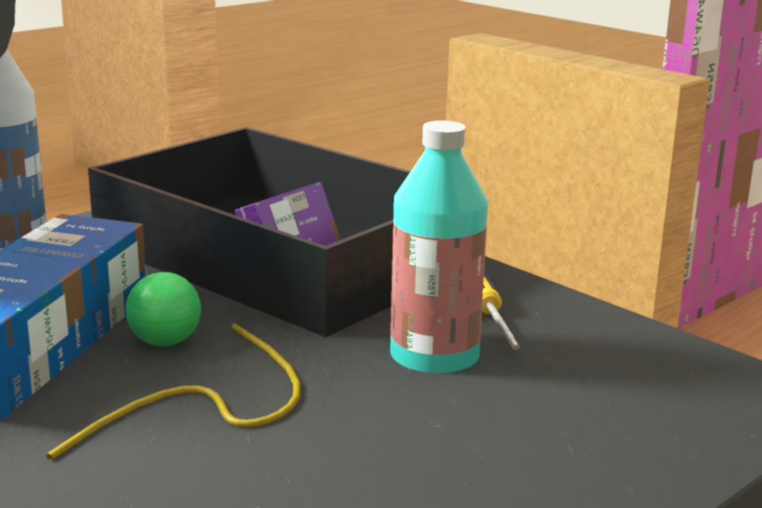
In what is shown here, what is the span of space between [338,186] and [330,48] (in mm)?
4319

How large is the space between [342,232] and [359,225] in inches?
0.74

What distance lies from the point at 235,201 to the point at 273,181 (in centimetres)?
4.7

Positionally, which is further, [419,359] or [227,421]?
[419,359]

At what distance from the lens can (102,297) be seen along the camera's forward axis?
87.5cm

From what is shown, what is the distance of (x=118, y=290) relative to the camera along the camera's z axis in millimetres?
899

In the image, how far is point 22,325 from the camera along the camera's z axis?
77.0 centimetres

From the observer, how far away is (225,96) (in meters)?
4.425

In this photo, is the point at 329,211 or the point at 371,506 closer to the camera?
the point at 371,506

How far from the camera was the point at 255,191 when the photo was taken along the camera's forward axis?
1.192 meters

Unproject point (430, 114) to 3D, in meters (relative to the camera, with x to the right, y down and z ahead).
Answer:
(0.186, -0.523, 4.225)

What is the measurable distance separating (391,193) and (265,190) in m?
0.175

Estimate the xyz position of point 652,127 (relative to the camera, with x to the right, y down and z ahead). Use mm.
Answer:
(487, -227, 2020)

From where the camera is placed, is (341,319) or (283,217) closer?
(341,319)

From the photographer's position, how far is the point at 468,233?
80.2cm

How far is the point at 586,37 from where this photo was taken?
18.744ft

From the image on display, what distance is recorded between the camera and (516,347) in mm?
852
